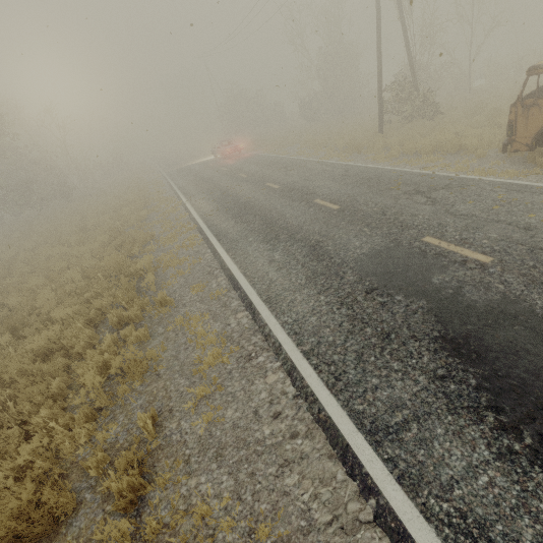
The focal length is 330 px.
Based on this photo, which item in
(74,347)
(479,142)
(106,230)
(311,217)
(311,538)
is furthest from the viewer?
(106,230)

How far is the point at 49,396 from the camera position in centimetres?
631

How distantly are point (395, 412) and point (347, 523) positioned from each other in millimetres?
1181

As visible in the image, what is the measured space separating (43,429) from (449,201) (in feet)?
30.1

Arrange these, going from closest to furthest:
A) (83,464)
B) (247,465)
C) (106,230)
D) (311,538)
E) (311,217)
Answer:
(311,538) → (247,465) → (83,464) → (311,217) → (106,230)

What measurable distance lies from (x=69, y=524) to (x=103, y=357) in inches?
107

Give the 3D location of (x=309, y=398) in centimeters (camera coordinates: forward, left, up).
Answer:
(433, -52, -166)

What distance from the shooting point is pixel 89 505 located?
4174mm

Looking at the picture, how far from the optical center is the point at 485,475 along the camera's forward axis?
113 inches

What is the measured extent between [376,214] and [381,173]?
4150 millimetres

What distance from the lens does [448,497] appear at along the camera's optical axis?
2843 millimetres

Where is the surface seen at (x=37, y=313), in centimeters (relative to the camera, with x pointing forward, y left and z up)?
(1020, 692, -123)

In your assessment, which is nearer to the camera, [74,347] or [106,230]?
[74,347]

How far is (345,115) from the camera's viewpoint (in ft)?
103

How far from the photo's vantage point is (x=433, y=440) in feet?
10.7

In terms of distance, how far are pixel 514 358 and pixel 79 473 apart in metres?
5.76

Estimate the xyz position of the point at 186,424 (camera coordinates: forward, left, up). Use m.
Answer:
(4.76, 1.18, -2.15)

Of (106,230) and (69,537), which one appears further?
(106,230)

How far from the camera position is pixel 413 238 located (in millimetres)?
6716

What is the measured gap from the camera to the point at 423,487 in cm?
298

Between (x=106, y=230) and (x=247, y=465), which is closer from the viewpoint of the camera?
(x=247, y=465)

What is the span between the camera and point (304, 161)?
704 inches

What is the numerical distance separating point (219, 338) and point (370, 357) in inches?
118
